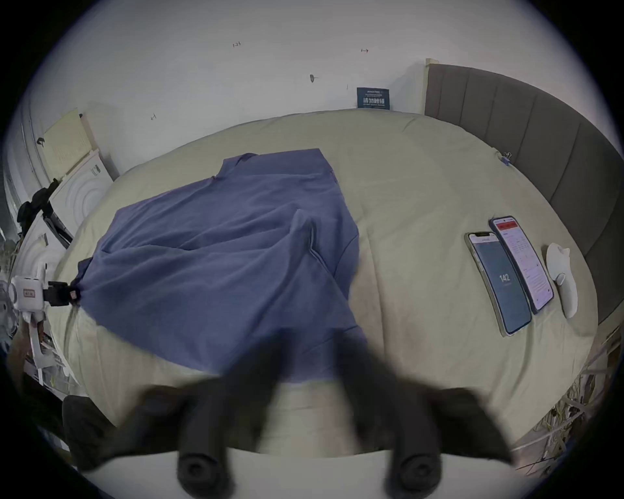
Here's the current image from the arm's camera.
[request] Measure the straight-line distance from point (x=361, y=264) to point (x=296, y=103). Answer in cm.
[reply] 96 centimetres.
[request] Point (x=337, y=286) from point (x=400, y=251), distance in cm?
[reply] 8 centimetres.
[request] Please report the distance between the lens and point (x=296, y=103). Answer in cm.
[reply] 75 centimetres.
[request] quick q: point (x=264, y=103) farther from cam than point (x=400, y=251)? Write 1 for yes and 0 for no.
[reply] 1
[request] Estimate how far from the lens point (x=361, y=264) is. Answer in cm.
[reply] 19 centimetres.
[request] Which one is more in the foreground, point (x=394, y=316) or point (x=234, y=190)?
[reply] Point (x=394, y=316).
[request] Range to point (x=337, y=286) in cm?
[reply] 20 centimetres.
